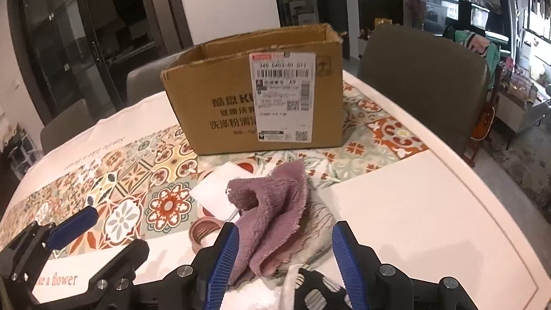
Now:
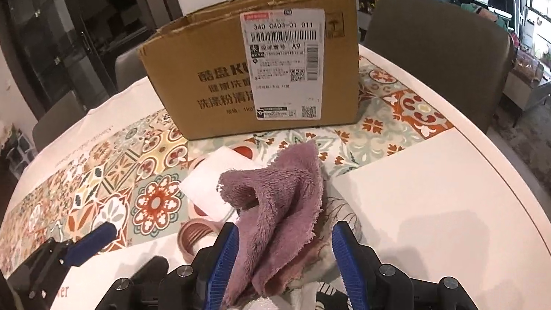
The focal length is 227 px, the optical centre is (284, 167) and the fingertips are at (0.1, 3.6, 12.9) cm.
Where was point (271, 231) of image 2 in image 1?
[266, 223]
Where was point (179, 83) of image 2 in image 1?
[195, 106]
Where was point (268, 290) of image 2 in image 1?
[262, 270]
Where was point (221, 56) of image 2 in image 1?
[232, 87]
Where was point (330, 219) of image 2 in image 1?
[312, 218]
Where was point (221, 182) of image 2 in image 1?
[229, 187]
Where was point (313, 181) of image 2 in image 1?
[300, 189]
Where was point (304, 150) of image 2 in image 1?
[294, 166]
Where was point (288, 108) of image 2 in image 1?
[285, 132]
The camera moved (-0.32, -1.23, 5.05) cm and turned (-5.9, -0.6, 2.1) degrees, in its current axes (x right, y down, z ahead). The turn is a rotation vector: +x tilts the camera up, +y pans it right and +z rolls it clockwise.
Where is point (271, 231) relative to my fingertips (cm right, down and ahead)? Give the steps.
In image 1: (266, 223)
Lens distortion: small
Corrected for the turn = (266, 223) rotated by (5.9, 0.6, -2.1) degrees = (270, 199)
Parallax in y = 199 - 231 = -32 px
Pixels from centre = 199 - 167 = 32 px
Depth = (focal length · move down - pixels from centre · move ahead) / parallax = (227 · (-1.23) - 32 · 5.05) / (-32) = (-279.21 - 161.6) / (-32) = -440.81 / (-32) = 13.8 cm
Right of the camera ≈ -0.9 cm
Down from the camera ≈ 4.0 cm
From the fingertips = (right, down, depth) - fingertips = (-0.9, 4.0, 13.8) - (0.1, 3.6, 12.9) = (-1.0, 0.4, 0.9) cm
Between the fingers? maybe
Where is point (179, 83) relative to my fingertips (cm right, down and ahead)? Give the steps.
In image 1: (195, 106)
Lens distortion: too large to triangulate
Depth ≈ 21.7 cm
Right of the camera ≈ -11.5 cm
Down from the camera ≈ -9.2 cm
From the fingertips = (right, down, depth) - fingertips = (-11.5, -9.2, 21.7) - (0.1, 3.6, 12.9) = (-11.6, -12.8, 8.8) cm
Between the fingers? no
